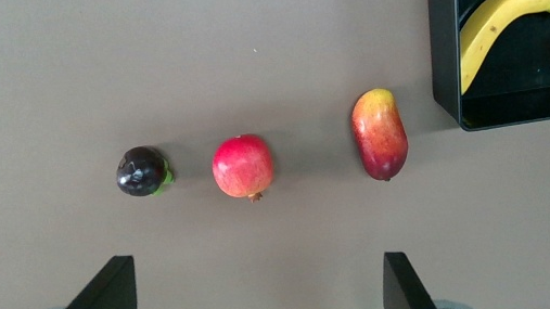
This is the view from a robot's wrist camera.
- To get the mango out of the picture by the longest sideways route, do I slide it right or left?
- left
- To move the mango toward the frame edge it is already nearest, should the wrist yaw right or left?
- left
